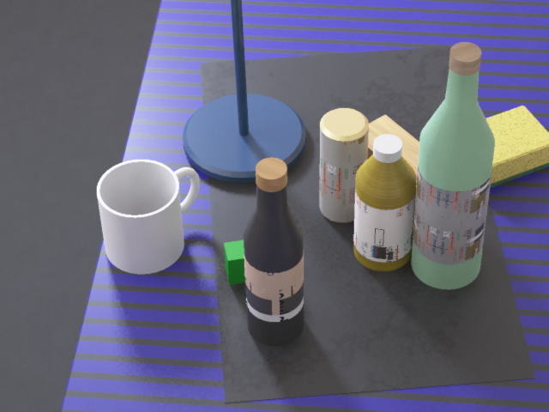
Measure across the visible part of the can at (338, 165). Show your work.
Physical size ~ 4.5 cm
Endpoints: (320, 165), (360, 165)
Size in the image = 360 - 320 = 40 px
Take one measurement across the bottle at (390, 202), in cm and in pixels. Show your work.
Physical size ~ 6.3 cm
Endpoints: (355, 200), (414, 204)
Size in the image = sqrt((414 - 355)**2 + (204 - 200)**2) = 59 px
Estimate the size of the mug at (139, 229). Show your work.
Physical size ~ 12.5 cm
Endpoints: (132, 272), (153, 160)
Size in the image = sqrt((153 - 132)**2 + (272 - 160)**2) = 114 px
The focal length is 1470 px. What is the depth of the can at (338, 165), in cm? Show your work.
Distance = focal length * physical size / size in the image = 1470 * 4.5 / 40 = 165.4 cm
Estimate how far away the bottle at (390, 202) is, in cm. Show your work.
Distance = focal length * physical size / size in the image = 1470 * 6.3 / 59 = 157.0 cm
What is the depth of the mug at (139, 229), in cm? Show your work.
Distance = focal length * physical size / size in the image = 1470 * 12.5 / 114 = 161.2 cm
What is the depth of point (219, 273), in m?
1.62
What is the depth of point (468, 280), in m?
1.60
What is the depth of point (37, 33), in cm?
299.2
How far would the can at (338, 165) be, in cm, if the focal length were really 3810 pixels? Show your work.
Distance = focal length * physical size / size in the image = 3810 * 4.5 / 40 = 428.6 cm
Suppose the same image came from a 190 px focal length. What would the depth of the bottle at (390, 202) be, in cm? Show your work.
Distance = focal length * physical size / size in the image = 190 * 6.3 / 59 = 20.3 cm
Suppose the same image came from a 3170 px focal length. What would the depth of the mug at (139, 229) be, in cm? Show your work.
Distance = focal length * physical size / size in the image = 3170 * 12.5 / 114 = 347.6 cm
